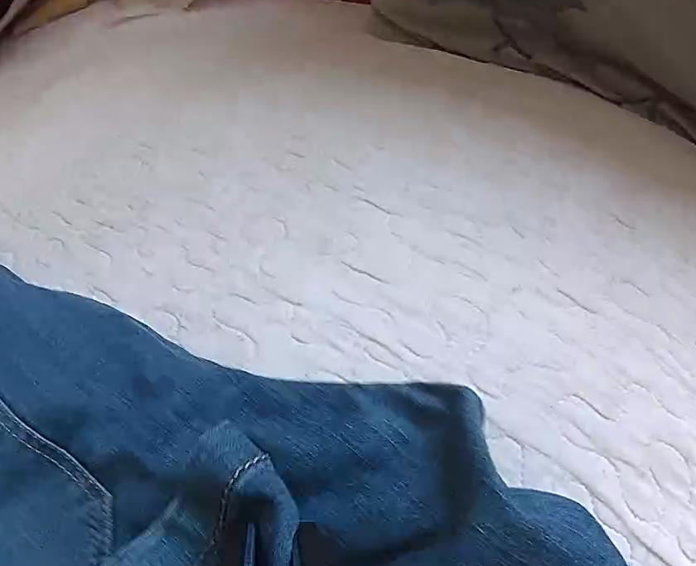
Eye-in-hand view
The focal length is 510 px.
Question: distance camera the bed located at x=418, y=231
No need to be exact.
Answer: 23 centimetres

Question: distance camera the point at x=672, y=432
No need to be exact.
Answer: 16 centimetres

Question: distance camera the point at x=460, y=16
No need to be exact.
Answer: 33 centimetres

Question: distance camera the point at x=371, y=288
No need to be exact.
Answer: 21 centimetres

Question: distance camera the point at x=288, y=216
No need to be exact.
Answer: 24 centimetres

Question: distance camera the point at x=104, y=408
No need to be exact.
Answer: 15 centimetres

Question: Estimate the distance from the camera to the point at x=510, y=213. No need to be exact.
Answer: 23 centimetres

